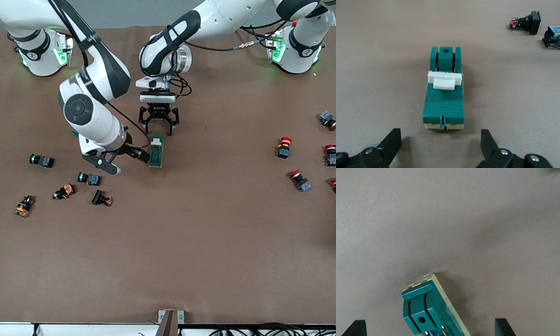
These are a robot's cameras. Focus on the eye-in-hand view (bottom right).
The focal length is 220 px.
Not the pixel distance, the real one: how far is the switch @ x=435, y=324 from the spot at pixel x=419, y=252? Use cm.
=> 8.7 cm.
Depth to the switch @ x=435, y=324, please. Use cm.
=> 25.4 cm.
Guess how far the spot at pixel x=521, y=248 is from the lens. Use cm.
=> 25.3 cm.
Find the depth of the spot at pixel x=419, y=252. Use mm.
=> 272 mm.
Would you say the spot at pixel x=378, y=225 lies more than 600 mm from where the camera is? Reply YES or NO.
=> NO.
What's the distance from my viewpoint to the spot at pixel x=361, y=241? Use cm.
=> 27.8 cm.
